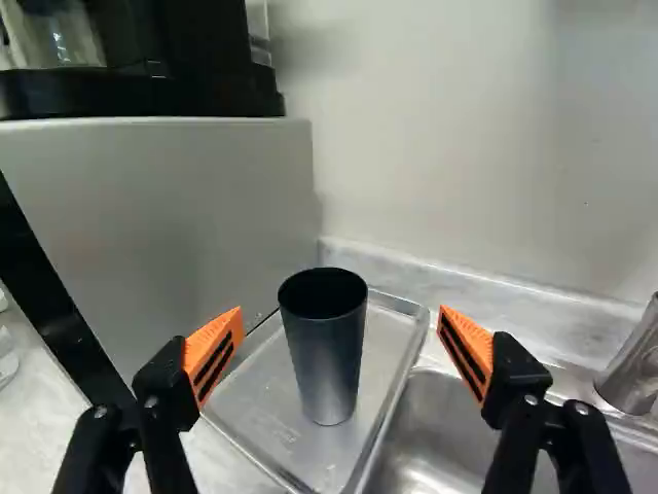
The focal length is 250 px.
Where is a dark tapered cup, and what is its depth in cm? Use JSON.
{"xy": [327, 350], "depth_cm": 22.3}
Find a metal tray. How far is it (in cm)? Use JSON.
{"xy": [252, 437], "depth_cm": 27.5}
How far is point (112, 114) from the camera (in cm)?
20.5
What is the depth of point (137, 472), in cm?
29.4
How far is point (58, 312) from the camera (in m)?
0.18
